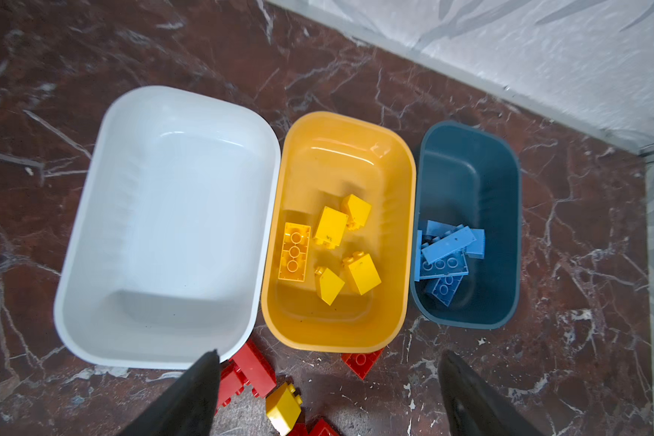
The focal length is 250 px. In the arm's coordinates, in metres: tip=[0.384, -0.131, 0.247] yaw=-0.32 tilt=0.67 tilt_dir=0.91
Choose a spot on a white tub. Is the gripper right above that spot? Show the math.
White tub: pixel (159, 292)
Where the gripper would land: (277, 298)
Gap right in the picture ≈ -0.131 m
Gap up in the picture ≈ 0.010 m
Picture right, in the arm's axes = (cos(yaw), sin(yaw)) = (cos(-0.32), sin(-0.32)) = (0.949, -0.315)
Picture up, in the arm's axes = (-sin(yaw), cos(yaw)) = (0.315, 0.949)
Move = gap right × picture right + gap up × picture up = -0.131 × (0.949, -0.315) + 0.010 × (0.315, 0.949) = (-0.121, 0.051) m
Target = tip + move = (0.384, -0.131) + (-0.121, 0.051) = (0.263, -0.080) m
Distance to move = √((-0.121)² + 0.051²) = 0.131 m
Lined up (within 0.02 m)? 0.131 ≥ 0.02, so no
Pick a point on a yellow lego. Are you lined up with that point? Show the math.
Yellow lego: pixel (358, 265)
Where the gripper would land: (277, 298)
Gap right in the picture ≈ 0.096 m
Gap up in the picture ≈ 0.038 m
Picture right, in the arm's axes = (cos(yaw), sin(yaw)) = (cos(-0.32), sin(-0.32)) = (0.949, -0.315)
Picture up, in the arm's axes = (-sin(yaw), cos(yaw)) = (0.315, 0.949)
Move = gap right × picture right + gap up × picture up = 0.096 × (0.949, -0.315) + 0.038 × (0.315, 0.949) = (0.103, 0.006) m
Target = tip + move = (0.384, -0.131) + (0.103, 0.006) = (0.487, -0.125) m
Distance to move = √(0.103² + 0.006²) = 0.103 m
Lined up (within 0.02 m)? 0.103 ≥ 0.02, so no
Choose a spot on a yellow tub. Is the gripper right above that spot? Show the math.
Yellow tub: pixel (343, 156)
Where the gripper would land: (277, 298)
Gap right in the picture ≈ 0.085 m
Gap up in the picture ≈ 0.180 m
Picture right, in the arm's axes = (cos(yaw), sin(yaw)) = (cos(-0.32), sin(-0.32)) = (0.949, -0.315)
Picture up, in the arm's axes = (-sin(yaw), cos(yaw)) = (0.315, 0.949)
Move = gap right × picture right + gap up × picture up = 0.085 × (0.949, -0.315) + 0.180 × (0.315, 0.949) = (0.137, 0.144) m
Target = tip + move = (0.384, -0.131) + (0.137, 0.144) = (0.521, 0.013) m
Distance to move = √(0.137² + 0.144²) = 0.199 m
Lined up (within 0.02 m)? 0.199 ≥ 0.02, so no
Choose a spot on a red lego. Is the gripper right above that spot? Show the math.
Red lego: pixel (361, 362)
Where the gripper would land: (277, 298)
Gap right in the picture ≈ 0.105 m
Gap up in the picture ≈ -0.075 m
Picture right, in the arm's axes = (cos(yaw), sin(yaw)) = (cos(-0.32), sin(-0.32)) = (0.949, -0.315)
Picture up, in the arm's axes = (-sin(yaw), cos(yaw)) = (0.315, 0.949)
Move = gap right × picture right + gap up × picture up = 0.105 × (0.949, -0.315) + (-0.075) × (0.315, 0.949) = (0.076, -0.104) m
Target = tip + move = (0.384, -0.131) + (0.076, -0.104) = (0.460, -0.235) m
Distance to move = √(0.076² + (-0.104)²) = 0.129 m
Lined up (within 0.02 m)? 0.129 ≥ 0.02, so no
